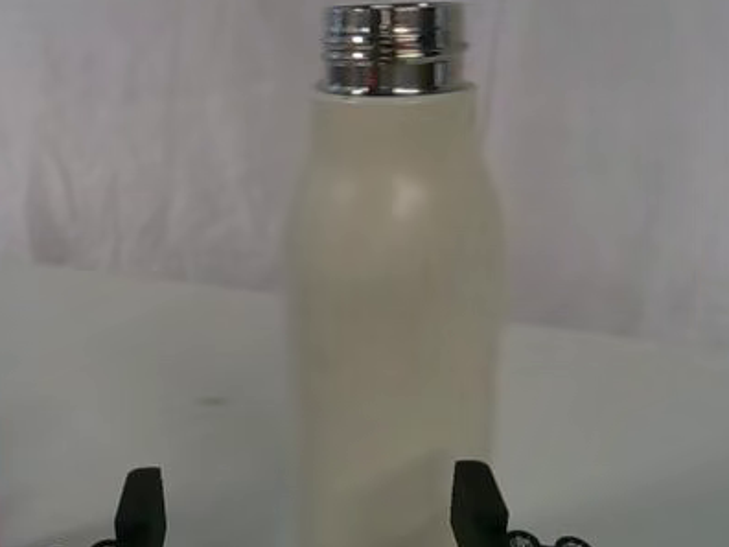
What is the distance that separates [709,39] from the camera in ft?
1.602

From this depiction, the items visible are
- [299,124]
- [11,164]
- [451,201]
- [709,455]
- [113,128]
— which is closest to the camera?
[451,201]

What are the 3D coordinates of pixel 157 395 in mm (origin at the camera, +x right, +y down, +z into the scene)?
(-128, 75, 439)

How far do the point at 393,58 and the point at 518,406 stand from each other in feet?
0.925

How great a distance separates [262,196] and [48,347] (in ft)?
0.711

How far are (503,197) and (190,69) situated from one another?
0.276 m

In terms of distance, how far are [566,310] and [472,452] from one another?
0.365 metres

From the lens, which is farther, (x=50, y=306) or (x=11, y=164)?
(x=11, y=164)

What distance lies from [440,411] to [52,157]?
569 millimetres

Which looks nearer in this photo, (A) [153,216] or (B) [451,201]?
(B) [451,201]

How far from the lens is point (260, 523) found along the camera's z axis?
335 millimetres

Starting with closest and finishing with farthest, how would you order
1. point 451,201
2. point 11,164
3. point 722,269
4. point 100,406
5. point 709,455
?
1. point 451,201
2. point 709,455
3. point 100,406
4. point 722,269
5. point 11,164

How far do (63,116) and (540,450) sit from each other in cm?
50.7

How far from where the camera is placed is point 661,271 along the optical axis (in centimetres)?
54.6

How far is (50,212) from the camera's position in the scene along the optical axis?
0.686 metres

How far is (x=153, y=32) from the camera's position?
1.937 feet

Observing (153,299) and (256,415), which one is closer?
(256,415)

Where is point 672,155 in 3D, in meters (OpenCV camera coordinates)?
(0.209, -0.081, 0.518)

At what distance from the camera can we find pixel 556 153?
0.536m

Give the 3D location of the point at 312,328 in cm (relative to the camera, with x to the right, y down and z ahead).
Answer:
(-1.6, 1.6, 21.7)

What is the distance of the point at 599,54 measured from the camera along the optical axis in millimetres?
506

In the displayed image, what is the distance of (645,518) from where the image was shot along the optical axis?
13.54 inches

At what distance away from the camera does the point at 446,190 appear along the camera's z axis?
202 mm
